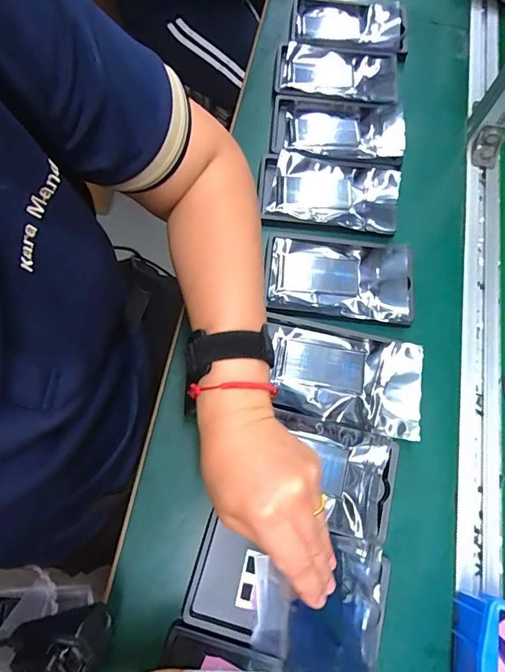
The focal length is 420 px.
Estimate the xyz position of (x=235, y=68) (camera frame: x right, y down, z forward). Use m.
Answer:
(-0.037, -0.569, 0.890)

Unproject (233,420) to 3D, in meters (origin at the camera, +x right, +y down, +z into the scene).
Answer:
(-0.013, 0.058, 0.289)

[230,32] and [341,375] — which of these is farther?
[230,32]

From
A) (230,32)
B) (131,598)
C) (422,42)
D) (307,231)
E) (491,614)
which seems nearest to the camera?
(491,614)

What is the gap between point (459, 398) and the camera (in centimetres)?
43.4

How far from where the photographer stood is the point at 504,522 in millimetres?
390

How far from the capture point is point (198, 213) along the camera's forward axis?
32.4cm

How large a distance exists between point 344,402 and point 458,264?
22.2cm

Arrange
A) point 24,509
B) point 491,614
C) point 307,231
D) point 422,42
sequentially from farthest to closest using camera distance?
point 422,42 > point 307,231 > point 491,614 > point 24,509

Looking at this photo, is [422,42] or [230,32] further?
[230,32]

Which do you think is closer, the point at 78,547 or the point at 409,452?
the point at 409,452

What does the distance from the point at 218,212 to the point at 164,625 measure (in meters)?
0.343

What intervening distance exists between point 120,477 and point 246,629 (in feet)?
0.637

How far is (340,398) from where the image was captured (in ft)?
1.343

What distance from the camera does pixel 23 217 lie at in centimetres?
23.1

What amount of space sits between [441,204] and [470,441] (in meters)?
0.275

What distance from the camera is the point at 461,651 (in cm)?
33.8

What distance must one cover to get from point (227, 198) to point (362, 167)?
0.786ft

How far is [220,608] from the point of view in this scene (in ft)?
1.155

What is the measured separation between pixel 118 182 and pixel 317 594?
30.7 cm

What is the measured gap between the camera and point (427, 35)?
59.4cm

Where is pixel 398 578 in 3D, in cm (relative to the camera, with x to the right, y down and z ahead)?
(12.7, 21.1, 36.5)

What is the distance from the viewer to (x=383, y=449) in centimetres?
38.4
